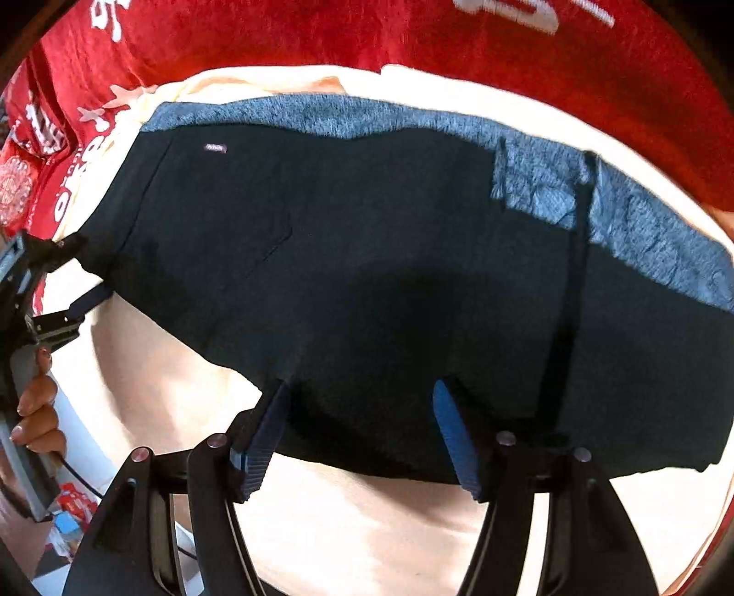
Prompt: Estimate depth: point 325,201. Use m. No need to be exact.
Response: 0.15

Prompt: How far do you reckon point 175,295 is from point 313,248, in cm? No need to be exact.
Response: 10

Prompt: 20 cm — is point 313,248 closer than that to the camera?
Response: yes

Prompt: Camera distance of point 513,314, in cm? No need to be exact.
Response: 12

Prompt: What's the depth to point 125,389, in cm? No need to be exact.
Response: 17

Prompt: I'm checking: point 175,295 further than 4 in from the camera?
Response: yes

